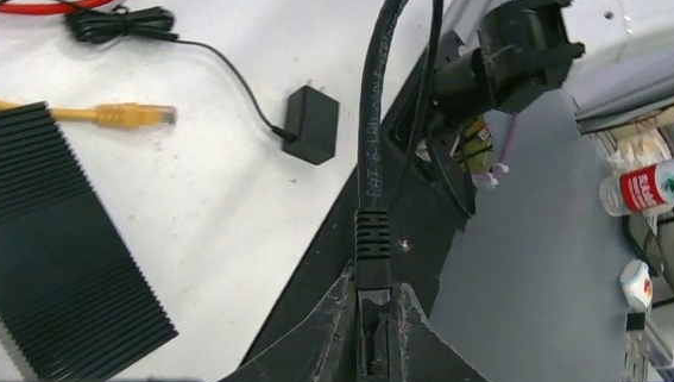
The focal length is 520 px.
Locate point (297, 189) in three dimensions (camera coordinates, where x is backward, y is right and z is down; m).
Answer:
(-0.402, -0.029, 0.000)

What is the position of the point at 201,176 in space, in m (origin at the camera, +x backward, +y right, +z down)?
(-0.354, -0.088, -0.009)

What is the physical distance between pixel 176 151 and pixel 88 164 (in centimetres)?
5.4

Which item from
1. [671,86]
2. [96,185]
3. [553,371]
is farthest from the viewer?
[671,86]

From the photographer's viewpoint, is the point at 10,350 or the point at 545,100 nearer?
the point at 10,350

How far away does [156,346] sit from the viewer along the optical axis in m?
0.277

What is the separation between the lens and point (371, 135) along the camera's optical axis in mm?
141

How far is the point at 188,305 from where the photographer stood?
32.2 centimetres

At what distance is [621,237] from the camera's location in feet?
2.562

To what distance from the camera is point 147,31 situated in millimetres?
348

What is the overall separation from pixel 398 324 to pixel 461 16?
23.61 inches

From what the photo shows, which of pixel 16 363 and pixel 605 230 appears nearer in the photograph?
pixel 16 363

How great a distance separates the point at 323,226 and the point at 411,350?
1.050ft

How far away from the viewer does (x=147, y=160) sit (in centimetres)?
33.5

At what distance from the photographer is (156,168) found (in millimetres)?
337

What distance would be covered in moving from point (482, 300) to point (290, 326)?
23.0 cm

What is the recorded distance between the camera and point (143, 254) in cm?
31.5

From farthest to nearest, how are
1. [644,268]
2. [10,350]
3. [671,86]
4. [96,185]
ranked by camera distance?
[644,268] > [671,86] > [96,185] > [10,350]

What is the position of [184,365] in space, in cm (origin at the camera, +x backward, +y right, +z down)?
(-31.0, -9.0, 10.4)

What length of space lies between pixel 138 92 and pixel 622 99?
2.252 ft

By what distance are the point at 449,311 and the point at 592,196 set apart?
40.9 cm

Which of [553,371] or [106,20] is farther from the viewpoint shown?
[553,371]

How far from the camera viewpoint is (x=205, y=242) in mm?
342
